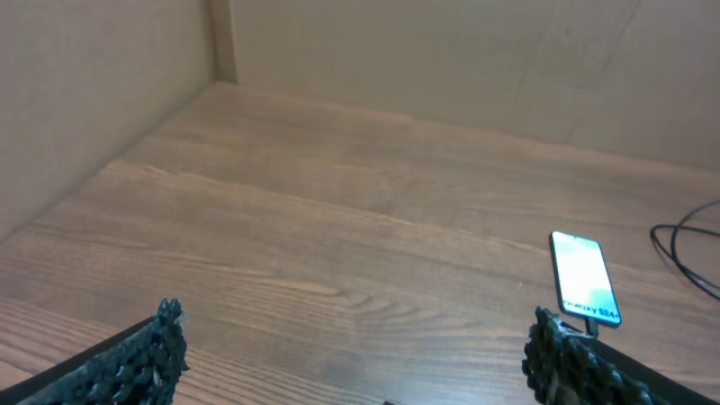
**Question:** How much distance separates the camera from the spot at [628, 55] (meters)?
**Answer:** around 0.713 m

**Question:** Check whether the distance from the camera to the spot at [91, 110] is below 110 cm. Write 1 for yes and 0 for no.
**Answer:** 1

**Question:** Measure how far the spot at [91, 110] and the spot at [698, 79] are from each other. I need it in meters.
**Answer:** around 1.120 m

